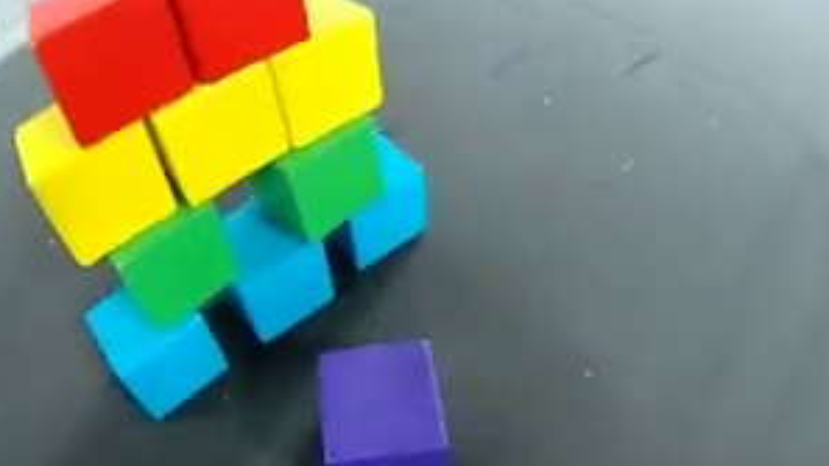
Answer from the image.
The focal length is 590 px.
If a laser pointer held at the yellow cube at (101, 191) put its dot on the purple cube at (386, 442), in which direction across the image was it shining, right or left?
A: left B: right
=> B
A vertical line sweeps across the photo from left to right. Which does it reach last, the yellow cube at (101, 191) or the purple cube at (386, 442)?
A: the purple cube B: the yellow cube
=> A
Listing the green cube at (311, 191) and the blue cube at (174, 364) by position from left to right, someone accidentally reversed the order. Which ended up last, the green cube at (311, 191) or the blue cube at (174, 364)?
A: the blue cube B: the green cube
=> A
